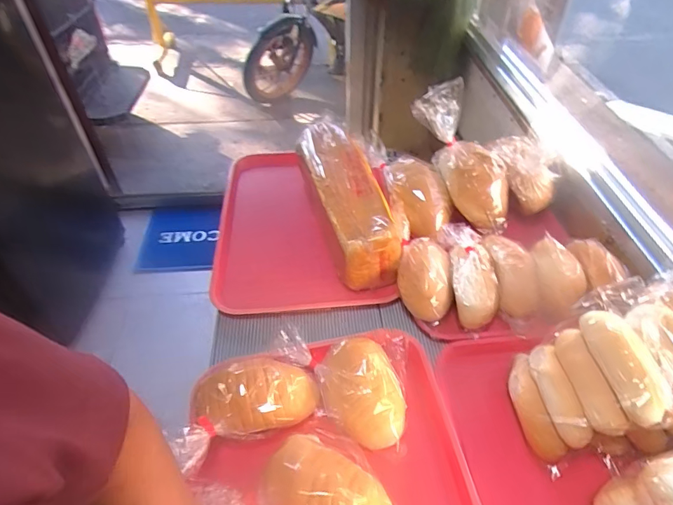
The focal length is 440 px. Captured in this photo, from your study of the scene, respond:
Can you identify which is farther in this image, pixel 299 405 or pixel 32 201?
pixel 32 201

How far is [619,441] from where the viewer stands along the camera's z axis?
490 mm

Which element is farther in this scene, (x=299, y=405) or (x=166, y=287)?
(x=166, y=287)

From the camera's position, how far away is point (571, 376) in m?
0.473

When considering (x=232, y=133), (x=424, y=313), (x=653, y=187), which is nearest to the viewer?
(x=424, y=313)

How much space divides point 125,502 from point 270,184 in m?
0.622

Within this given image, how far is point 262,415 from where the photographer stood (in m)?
0.502

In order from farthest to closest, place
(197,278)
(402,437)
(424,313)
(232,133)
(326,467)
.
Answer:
(232,133) > (197,278) > (424,313) > (402,437) > (326,467)

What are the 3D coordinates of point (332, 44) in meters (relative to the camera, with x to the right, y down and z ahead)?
(-0.015, -1.161, 2.441)

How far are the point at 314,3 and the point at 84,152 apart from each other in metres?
1.302

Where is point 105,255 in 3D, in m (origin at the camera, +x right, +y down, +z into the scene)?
(-0.879, 0.011, 1.751)

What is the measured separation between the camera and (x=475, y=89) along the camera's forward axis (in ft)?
3.560

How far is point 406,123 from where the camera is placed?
1.546 metres

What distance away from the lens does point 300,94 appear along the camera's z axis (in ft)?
8.692

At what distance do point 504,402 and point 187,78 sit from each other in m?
2.598

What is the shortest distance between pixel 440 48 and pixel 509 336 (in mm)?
927

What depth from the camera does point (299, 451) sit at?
0.474 m

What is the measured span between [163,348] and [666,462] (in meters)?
1.403

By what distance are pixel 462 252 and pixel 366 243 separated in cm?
15.5

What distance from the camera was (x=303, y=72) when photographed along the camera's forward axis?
2.627m

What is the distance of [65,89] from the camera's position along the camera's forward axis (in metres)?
1.559

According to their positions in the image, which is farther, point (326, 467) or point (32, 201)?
point (32, 201)

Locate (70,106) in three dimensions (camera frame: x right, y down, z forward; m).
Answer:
(-0.922, -0.509, 1.601)
